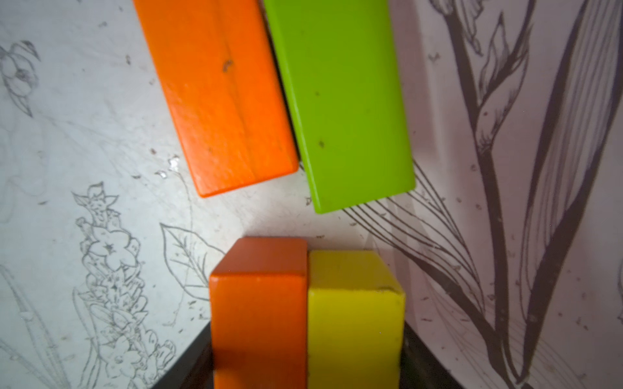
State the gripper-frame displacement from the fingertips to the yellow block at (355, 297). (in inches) Go 0.6 inches right, 1.3 inches up and 0.7 inches back.
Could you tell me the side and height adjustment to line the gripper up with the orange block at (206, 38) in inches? Slide 1.0 inches left and 3.7 inches up.
